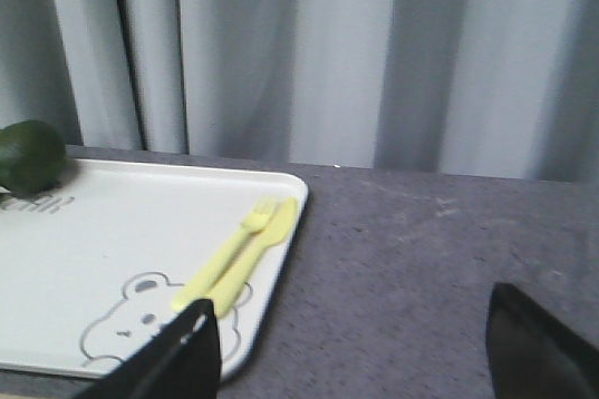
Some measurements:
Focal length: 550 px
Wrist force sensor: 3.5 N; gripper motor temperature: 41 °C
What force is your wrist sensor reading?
3.5 N

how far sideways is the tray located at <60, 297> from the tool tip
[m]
0.230 metres to the left, approximately.

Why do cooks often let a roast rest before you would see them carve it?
Resting helps the meat keep its juices when it is cut.

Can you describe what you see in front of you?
A white tray with a yellow fork and another yellow utensil on it sits on a dark speckled surface, with a dark green object at its far left and a grey curtain behind.

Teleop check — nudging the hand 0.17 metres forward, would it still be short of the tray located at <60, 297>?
Yes.

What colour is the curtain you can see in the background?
Grey

